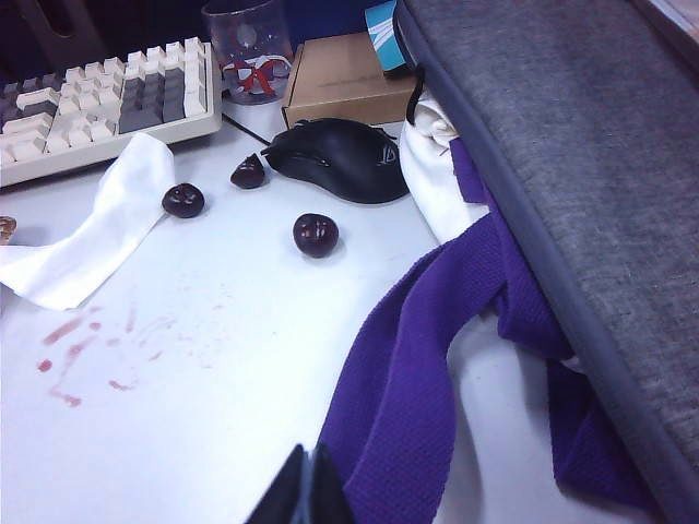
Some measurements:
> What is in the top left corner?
It is a keyboard with light and dark grey keys.
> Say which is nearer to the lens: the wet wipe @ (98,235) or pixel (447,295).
pixel (447,295)
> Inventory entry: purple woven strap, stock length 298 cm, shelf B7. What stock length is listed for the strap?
The listed stock length is 298 cm.
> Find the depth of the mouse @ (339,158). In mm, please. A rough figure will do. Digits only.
357
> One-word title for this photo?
Spill
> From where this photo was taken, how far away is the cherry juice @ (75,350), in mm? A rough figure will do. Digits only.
288
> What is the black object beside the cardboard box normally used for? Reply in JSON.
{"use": "moving a computer's pointer and clicking"}
